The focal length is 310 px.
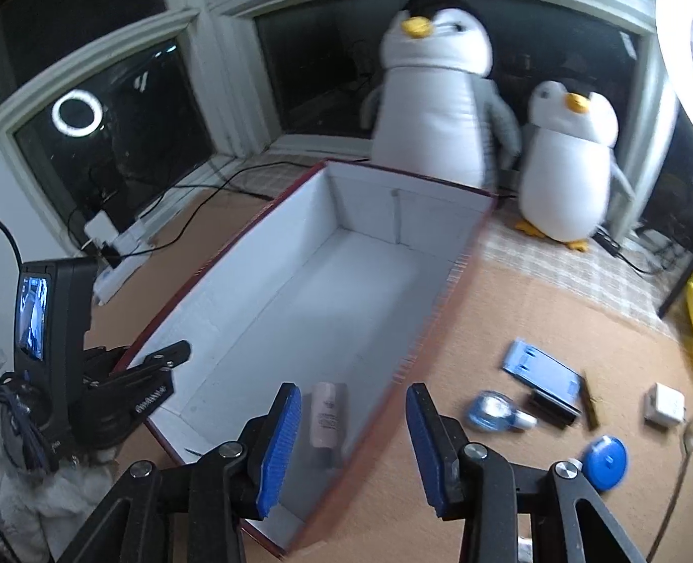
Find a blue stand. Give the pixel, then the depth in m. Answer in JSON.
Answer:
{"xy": [542, 370], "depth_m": 0.235}

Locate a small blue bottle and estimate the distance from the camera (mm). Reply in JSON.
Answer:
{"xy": [494, 412], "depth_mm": 209}

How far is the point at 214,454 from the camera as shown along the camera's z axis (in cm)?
7.0

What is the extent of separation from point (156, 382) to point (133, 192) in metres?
0.503

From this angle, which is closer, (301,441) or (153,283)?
(301,441)

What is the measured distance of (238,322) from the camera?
29.2cm

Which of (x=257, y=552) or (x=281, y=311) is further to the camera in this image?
(x=281, y=311)

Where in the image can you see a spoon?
[690, 436]

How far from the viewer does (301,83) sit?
57.0cm

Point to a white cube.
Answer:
(663, 405)

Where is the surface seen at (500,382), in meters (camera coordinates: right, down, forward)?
(0.137, 0.087, 0.241)

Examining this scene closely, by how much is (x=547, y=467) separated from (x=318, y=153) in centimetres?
60.6

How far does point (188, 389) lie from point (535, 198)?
0.438 metres

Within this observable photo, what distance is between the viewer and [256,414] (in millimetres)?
252

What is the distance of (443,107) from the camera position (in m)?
0.299

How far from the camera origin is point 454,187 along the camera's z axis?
0.272 m

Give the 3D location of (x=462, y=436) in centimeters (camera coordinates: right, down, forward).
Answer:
(3.5, 4.6, 8.0)

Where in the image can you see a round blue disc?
[605, 463]

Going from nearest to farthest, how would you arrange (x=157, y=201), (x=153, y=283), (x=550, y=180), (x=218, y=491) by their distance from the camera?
1. (x=218, y=491)
2. (x=550, y=180)
3. (x=153, y=283)
4. (x=157, y=201)

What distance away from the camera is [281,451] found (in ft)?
0.269

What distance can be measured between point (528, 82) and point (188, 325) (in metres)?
0.504

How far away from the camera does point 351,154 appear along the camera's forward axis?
543 mm
